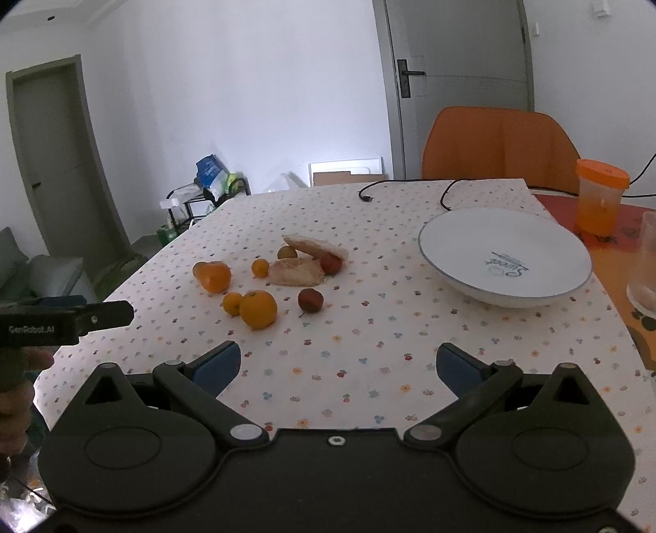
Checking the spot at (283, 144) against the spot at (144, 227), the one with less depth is the spot at (283, 144).
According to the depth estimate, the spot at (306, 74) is 1.55 metres from the camera.
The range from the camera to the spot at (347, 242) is 0.43 metres.
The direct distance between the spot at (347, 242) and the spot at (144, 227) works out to 2.76 metres.
